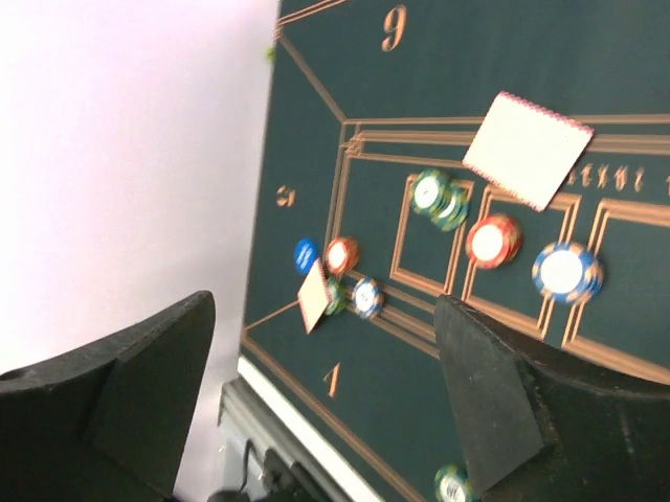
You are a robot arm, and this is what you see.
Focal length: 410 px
> The protruding card at (x=527, y=146), left of the hand or right of it? Reply in plain English.
Pretty sure it's right.
> The blue chip at (x=306, y=253), left of the hand or right of it? Reply in plain English.
Pretty sure it's left.
